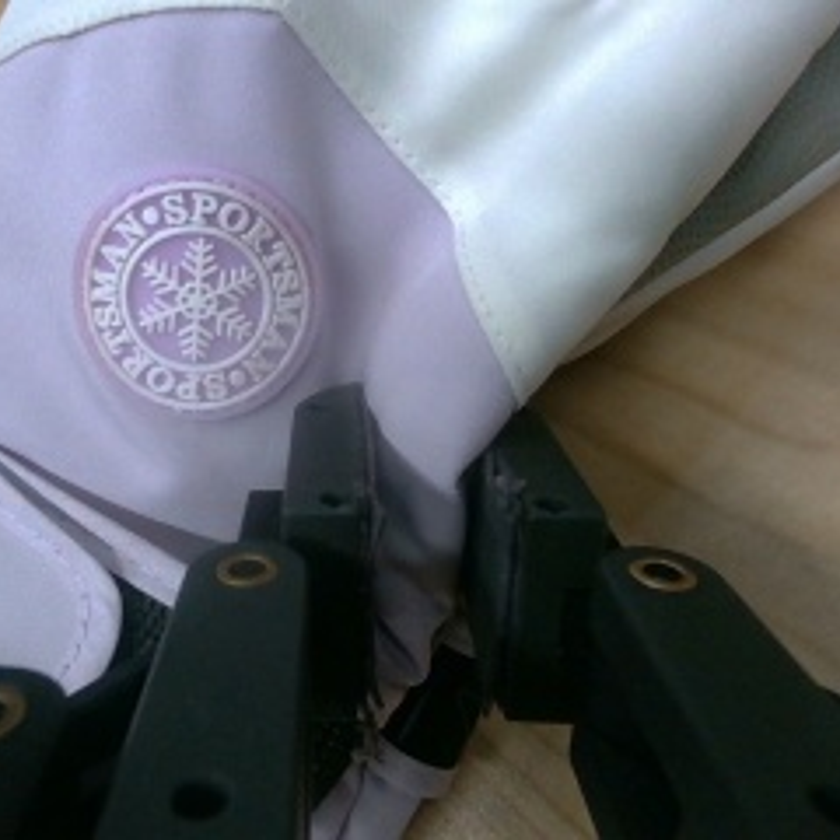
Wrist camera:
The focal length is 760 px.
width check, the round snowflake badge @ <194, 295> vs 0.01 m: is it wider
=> yep
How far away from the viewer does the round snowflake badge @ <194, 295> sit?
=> 8.5 cm
